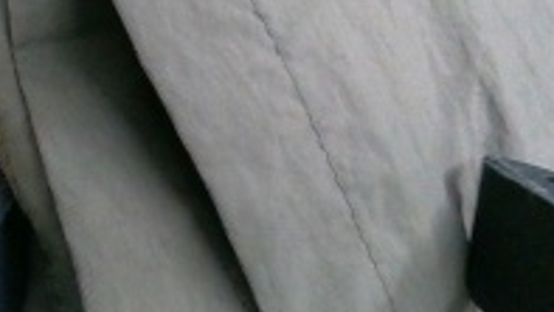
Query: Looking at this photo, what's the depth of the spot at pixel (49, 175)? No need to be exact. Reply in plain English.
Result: The z-distance from the camera to the spot at pixel (49, 175) is 3 inches.
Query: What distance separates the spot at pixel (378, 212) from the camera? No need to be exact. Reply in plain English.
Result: The spot at pixel (378, 212) appears at a camera distance of 4 inches.
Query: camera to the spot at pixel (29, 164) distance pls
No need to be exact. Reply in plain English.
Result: Relative to the camera, the spot at pixel (29, 164) sits at a depth of 3 inches.
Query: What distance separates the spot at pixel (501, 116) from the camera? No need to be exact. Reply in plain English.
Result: From the lens, the spot at pixel (501, 116) is about 5 inches away.
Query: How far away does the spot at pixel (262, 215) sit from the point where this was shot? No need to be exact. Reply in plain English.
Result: The distance between the camera and the spot at pixel (262, 215) comes out to 3 inches.
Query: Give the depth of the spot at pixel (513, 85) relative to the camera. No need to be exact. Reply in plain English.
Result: The distance between the camera and the spot at pixel (513, 85) comes out to 5 inches.
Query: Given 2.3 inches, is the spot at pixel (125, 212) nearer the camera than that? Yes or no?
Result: no
